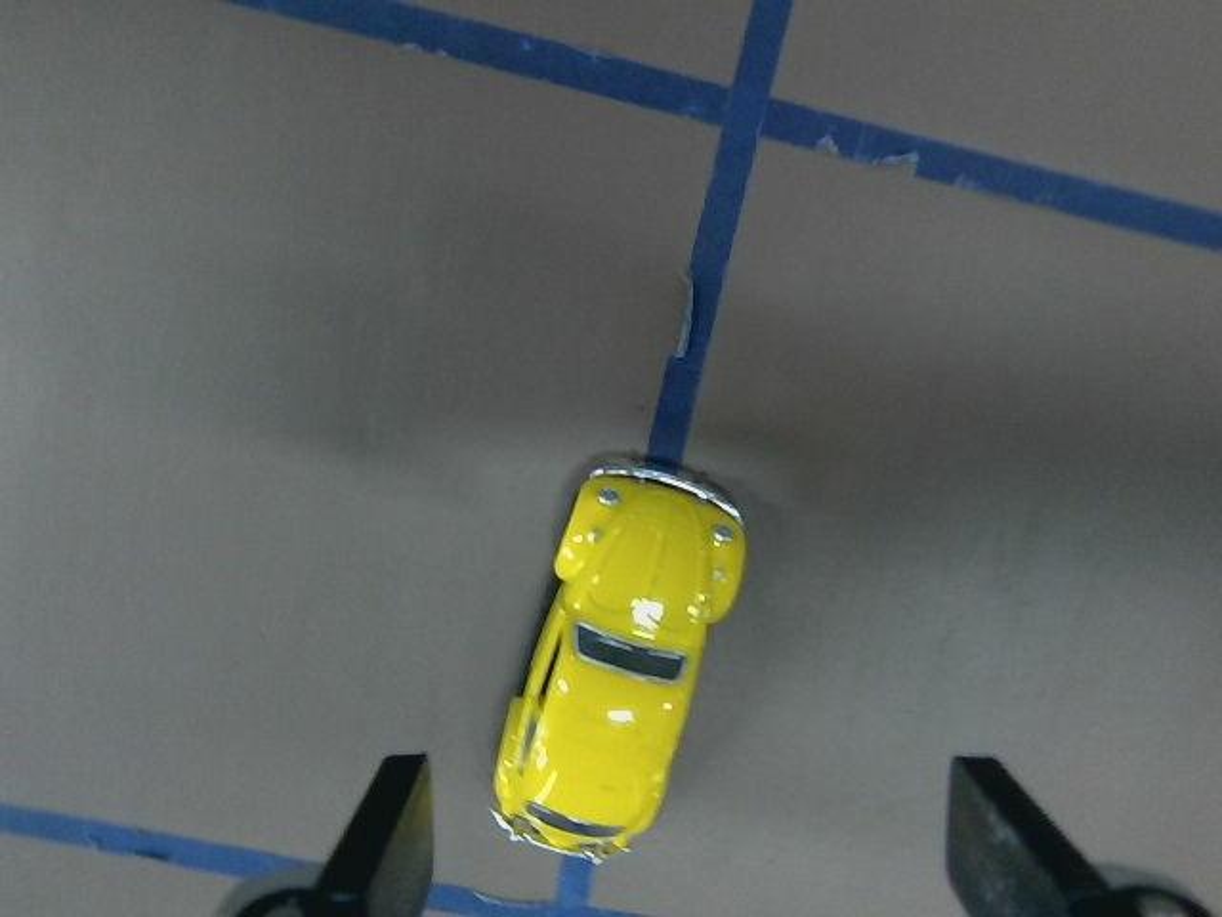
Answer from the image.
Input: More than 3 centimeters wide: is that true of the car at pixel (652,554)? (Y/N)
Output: Y
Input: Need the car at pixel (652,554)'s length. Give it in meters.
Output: My estimate is 0.110 meters.
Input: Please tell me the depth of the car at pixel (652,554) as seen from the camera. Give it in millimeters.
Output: About 223 millimeters.
